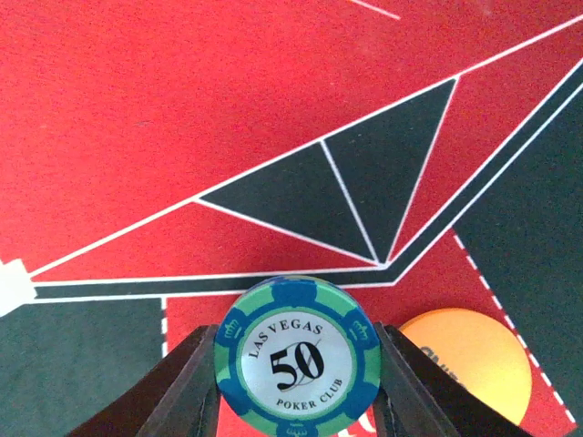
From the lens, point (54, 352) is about 106 millimetres away.
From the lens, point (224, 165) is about 102 millimetres away.
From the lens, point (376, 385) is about 82 millimetres away.
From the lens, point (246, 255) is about 105 millimetres away.
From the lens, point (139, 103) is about 99 millimetres away.
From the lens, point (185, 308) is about 106 millimetres away.
